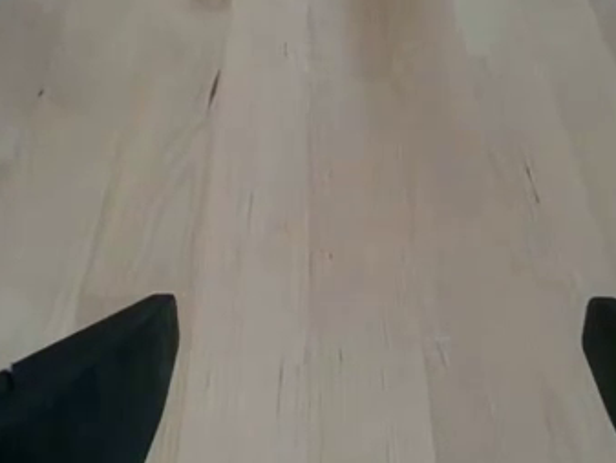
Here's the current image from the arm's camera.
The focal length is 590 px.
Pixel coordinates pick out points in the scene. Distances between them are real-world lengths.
So how far is the point at (79, 134) from the point at (125, 260)?
Answer:
roughly 7.9 cm
Which one is farther, camera-wise: the point at (121, 81) or the point at (125, 260)?
Answer:
The more distant is the point at (121, 81).
What is the depth value of the point at (79, 134)?
Answer:
Maybe 29.7 cm.
Can you tell me whether the point at (604, 22) or the point at (317, 189) is closer to the camera?
Answer:
The point at (317, 189), it seems.
Taking the point at (265, 291) as the closer one, how much farther is the point at (216, 21)?
Answer:
Depth difference is 9.6 cm.
